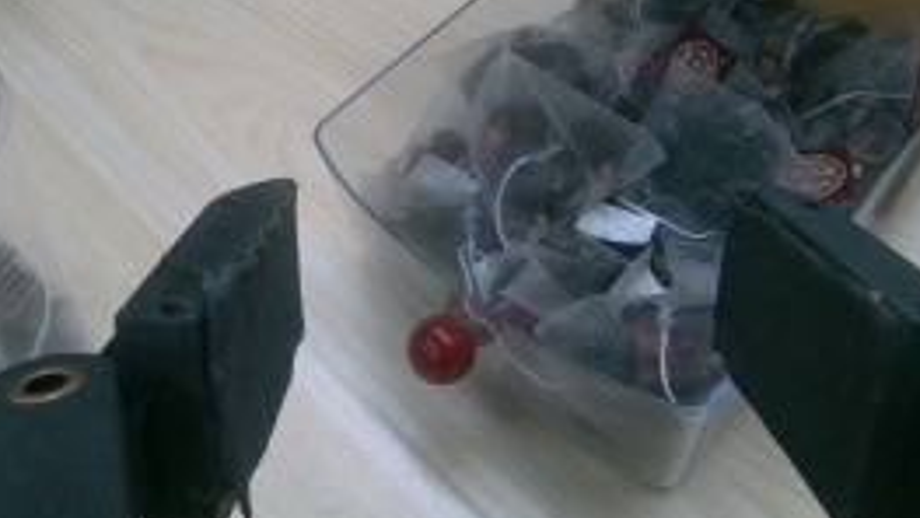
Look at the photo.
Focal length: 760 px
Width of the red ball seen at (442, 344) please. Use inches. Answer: 0.6 inches
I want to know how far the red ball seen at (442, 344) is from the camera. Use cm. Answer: 18.6 centimeters
